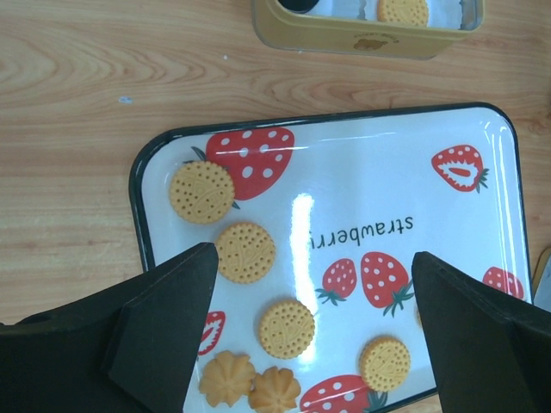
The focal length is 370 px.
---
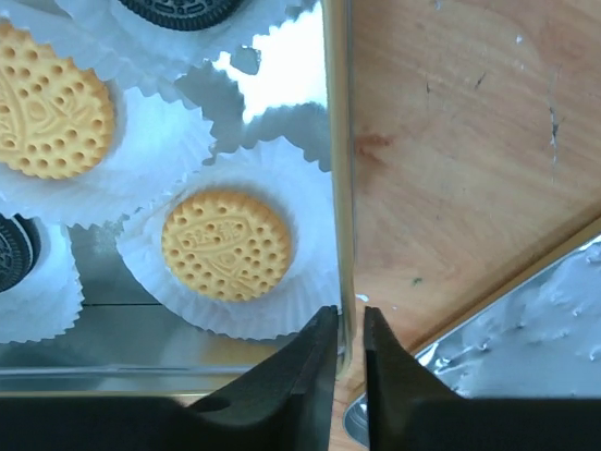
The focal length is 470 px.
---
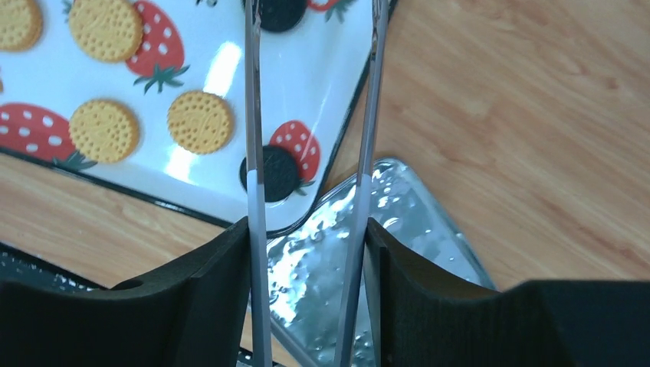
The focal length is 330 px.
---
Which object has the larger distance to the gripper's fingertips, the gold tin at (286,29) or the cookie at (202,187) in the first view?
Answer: The gold tin
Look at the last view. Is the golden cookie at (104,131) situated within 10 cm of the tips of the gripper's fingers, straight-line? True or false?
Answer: False
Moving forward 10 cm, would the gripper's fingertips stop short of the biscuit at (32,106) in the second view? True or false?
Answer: False
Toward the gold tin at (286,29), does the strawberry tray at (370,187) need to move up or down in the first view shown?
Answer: Up
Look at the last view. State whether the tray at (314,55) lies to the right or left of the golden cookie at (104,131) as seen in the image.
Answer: Right
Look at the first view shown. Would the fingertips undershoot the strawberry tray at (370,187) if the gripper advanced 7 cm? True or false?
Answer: True
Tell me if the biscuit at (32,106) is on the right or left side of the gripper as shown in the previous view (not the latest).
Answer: Left
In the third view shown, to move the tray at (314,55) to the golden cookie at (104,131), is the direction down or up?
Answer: Down
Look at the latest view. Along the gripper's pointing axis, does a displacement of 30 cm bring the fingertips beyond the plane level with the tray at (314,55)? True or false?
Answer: True
